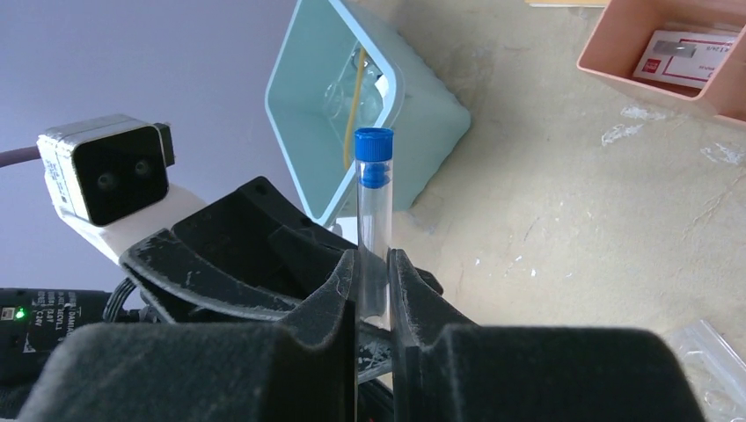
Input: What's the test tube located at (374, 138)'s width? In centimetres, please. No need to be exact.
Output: about 1 cm
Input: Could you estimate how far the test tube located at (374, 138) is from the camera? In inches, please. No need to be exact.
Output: about 5 in
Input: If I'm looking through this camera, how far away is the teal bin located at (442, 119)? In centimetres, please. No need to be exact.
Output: about 42 cm
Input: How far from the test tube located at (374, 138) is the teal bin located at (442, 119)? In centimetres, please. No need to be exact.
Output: about 32 cm
